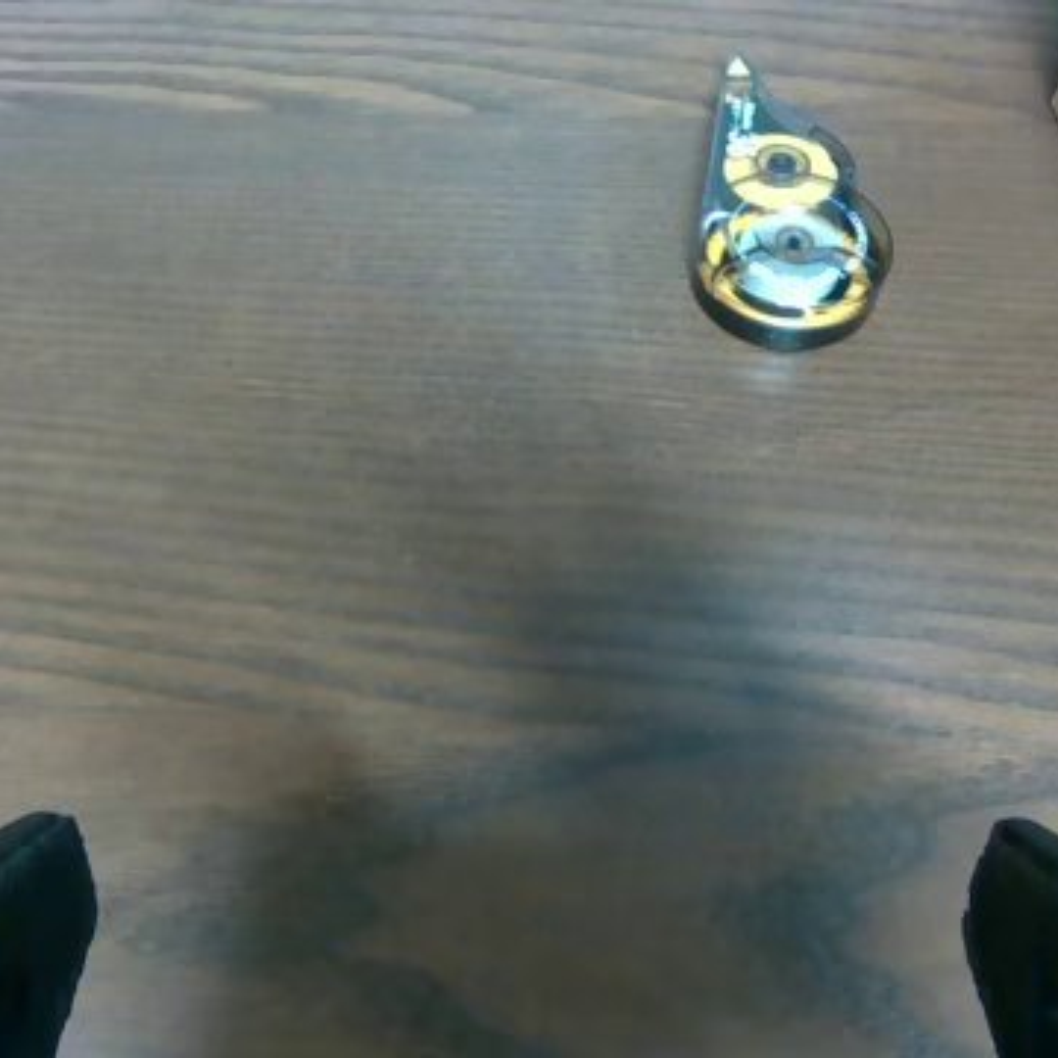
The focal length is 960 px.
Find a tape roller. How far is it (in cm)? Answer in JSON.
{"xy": [792, 263], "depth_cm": 22.7}
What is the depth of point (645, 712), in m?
0.187
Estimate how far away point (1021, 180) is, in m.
0.257
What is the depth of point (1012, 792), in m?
0.178
